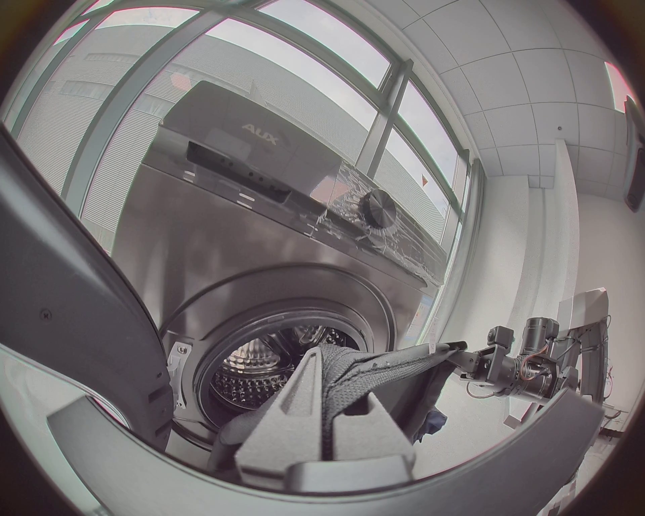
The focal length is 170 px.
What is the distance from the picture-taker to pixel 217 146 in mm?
138

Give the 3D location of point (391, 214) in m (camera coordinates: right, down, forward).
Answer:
(0.104, -0.064, 0.246)

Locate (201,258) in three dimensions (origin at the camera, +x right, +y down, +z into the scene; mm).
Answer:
(-127, 1, 161)

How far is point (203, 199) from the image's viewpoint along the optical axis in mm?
151

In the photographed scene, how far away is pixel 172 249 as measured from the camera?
0.478 feet

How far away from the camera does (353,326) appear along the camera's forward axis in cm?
27.8

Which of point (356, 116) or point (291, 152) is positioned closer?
point (291, 152)

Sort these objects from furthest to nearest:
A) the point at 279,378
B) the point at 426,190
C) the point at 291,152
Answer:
1. the point at 426,190
2. the point at 279,378
3. the point at 291,152

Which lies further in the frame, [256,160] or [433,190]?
[433,190]

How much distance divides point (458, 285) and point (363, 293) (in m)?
2.127

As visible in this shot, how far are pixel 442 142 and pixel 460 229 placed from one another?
1.107 metres

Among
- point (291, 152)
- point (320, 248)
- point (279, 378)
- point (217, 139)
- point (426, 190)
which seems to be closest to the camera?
point (217, 139)

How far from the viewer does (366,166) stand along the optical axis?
1045 millimetres

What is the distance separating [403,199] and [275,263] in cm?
149.7

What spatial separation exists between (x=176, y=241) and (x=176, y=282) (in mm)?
44

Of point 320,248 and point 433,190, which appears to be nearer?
point 320,248

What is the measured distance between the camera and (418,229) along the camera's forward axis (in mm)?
314

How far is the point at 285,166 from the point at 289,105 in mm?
1077

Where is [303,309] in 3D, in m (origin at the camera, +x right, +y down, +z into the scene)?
(-0.025, 0.071, 0.232)

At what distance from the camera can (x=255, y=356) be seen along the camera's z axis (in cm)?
51.3

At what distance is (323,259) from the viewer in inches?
8.93

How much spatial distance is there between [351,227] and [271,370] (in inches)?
23.05

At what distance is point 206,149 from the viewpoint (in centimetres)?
14.0
